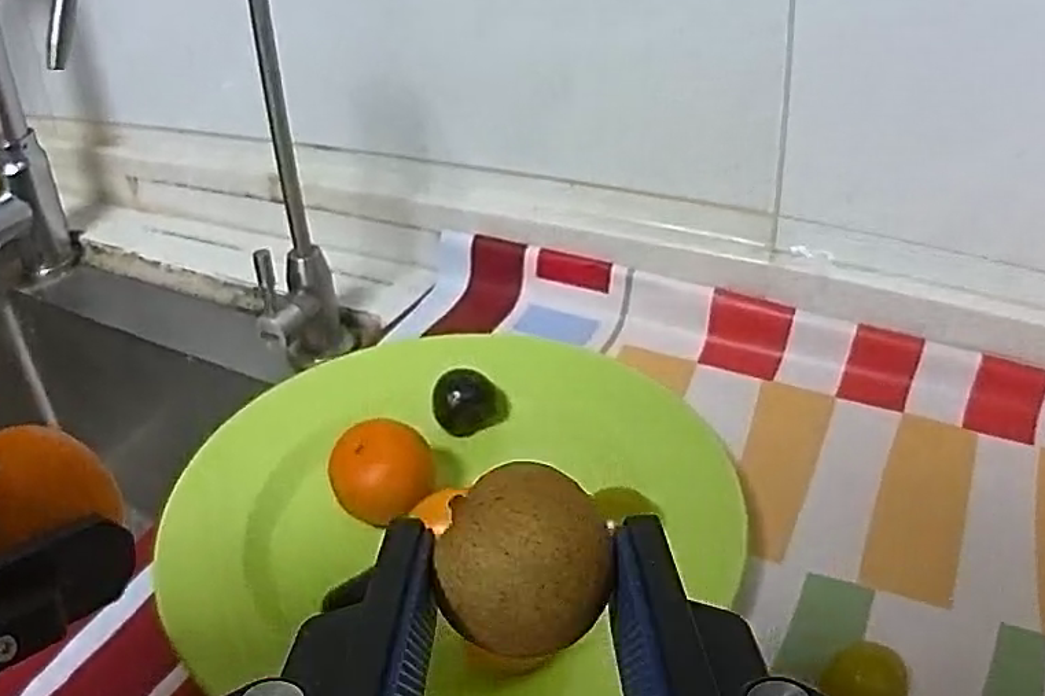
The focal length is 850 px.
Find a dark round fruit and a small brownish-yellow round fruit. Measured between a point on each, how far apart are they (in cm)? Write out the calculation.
Dark round fruit: pixel (467, 401), depth ≈ 35.0 cm
Small brownish-yellow round fruit: pixel (521, 562), depth ≈ 10.4 cm
Difference across the image ≈ 2.3 cm
Depth difference = 35.0 - 10.4 = 24.6 cm
Total distance = √(difference across the image² + depth difference²) = √(2.3² + 24.6²) = 24.7 cm
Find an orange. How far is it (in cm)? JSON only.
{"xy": [25, 482], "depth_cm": 16.3}
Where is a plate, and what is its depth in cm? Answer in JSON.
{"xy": [253, 531], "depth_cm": 30.9}
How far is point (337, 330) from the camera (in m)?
0.446
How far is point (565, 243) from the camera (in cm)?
44.2
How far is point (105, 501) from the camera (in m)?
0.176
